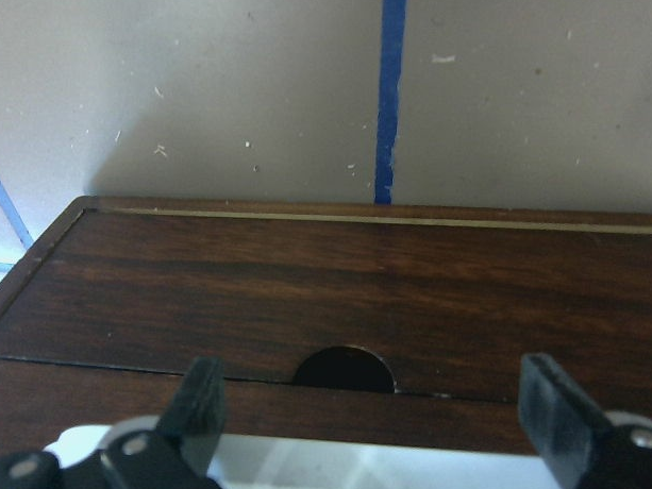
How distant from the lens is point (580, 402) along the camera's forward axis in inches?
4.37

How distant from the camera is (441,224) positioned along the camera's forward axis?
0.258 m

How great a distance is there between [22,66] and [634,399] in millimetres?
311

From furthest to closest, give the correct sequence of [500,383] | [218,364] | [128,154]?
[128,154], [500,383], [218,364]

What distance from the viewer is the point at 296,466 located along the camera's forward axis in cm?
16.3

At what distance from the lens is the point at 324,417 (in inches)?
7.10

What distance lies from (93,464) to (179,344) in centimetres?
11.4

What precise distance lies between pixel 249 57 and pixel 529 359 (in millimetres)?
177

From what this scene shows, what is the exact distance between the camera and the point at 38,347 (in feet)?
0.708

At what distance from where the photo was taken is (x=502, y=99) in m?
0.226

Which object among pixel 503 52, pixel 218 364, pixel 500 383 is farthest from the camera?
pixel 503 52

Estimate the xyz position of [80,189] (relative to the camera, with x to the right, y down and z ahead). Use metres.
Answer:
(-0.148, -0.033, 0.302)

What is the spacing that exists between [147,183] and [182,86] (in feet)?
0.230

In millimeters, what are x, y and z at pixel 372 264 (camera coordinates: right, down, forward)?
(23, 10, 241)

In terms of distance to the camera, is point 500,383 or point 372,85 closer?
point 500,383

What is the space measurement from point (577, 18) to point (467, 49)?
4.4 centimetres

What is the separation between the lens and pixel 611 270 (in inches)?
8.89

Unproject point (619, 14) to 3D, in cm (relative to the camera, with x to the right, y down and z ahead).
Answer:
(11.8, -9.2, 19.5)

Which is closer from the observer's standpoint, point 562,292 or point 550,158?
point 562,292

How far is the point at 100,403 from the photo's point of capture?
194mm

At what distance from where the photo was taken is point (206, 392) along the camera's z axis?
0.420 feet

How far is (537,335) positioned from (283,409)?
0.106 meters

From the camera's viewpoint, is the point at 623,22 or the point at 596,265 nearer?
the point at 623,22
